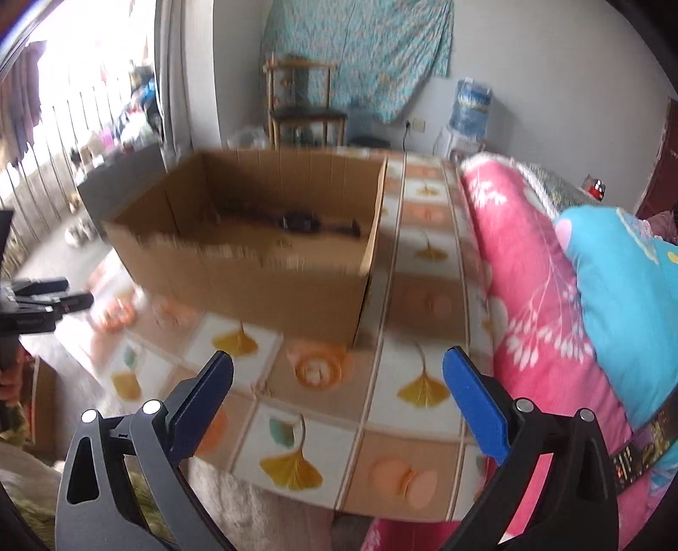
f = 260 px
In terms of distance to the camera, between pixel (240, 97) and the dark jewelry seen at (295, 223) the larger belongs to pixel (240, 97).
By my estimate, pixel (178, 198) is 33.3 centimeters from the camera.
Weighing the box seen at (254, 262) against pixel (518, 430) for camera distance, the nearer is pixel (518, 430).
The camera depth at pixel (198, 477) is 16.8 centimeters.
Pixel (257, 175) sits 37.4 centimeters from the camera.
The depth of pixel (429, 333) is 27.0 centimeters.
From the lens, pixel (126, 342) is about 23.7 centimeters away.
Measured point to point, pixel (518, 430) and the dark jewelry seen at (295, 223) are 36.2 centimeters apart.
